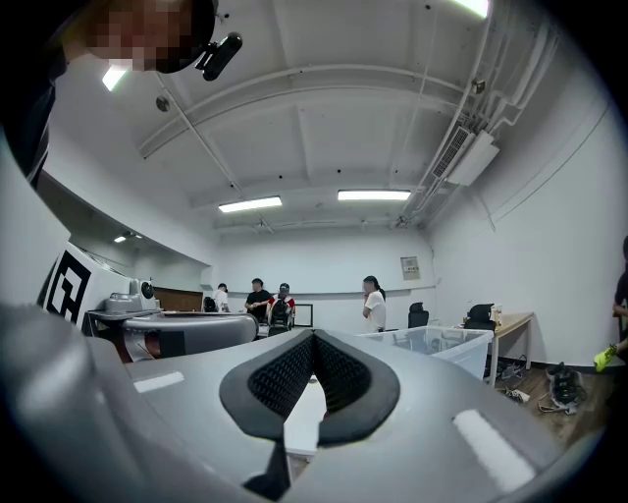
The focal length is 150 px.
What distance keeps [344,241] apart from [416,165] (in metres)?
2.15

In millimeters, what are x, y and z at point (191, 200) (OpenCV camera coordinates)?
(-2831, -1215, 2737)

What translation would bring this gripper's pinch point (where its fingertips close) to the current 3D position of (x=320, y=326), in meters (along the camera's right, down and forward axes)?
(0.130, 1.512, 2.876)

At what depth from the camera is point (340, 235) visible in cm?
350.1

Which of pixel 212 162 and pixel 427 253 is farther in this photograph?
pixel 427 253

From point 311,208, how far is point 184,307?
4472mm

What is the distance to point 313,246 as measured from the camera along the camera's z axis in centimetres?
348.2

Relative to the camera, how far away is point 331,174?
2.48 metres

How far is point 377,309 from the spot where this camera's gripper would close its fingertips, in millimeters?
1838

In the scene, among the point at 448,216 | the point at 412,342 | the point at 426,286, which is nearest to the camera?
the point at 412,342

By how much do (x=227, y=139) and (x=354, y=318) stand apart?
399.9 cm

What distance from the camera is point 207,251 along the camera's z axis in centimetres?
328.4

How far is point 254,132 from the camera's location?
1.69 metres

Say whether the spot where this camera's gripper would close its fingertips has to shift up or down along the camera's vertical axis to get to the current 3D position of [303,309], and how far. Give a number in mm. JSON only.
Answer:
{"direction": "down", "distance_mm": 1062}

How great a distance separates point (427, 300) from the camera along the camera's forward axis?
2809mm

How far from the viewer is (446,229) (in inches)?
98.88

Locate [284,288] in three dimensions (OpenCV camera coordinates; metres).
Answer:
(-0.492, 0.561, 2.325)

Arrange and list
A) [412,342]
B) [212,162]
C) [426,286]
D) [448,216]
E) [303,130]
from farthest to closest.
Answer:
1. [426,286]
2. [448,216]
3. [212,162]
4. [303,130]
5. [412,342]

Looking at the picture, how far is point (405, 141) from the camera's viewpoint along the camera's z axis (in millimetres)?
1475

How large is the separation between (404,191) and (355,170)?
91.9 centimetres

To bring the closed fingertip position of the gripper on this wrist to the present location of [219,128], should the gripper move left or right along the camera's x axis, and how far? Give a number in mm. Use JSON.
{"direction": "left", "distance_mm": 1360}

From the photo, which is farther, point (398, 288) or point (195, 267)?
point (195, 267)

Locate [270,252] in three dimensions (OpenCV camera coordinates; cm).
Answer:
(-108.6, -1.3, 354.7)

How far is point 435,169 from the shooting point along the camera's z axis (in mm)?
1659

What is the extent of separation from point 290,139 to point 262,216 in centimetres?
193.9

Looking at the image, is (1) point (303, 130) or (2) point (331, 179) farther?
(2) point (331, 179)

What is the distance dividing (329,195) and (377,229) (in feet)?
4.90
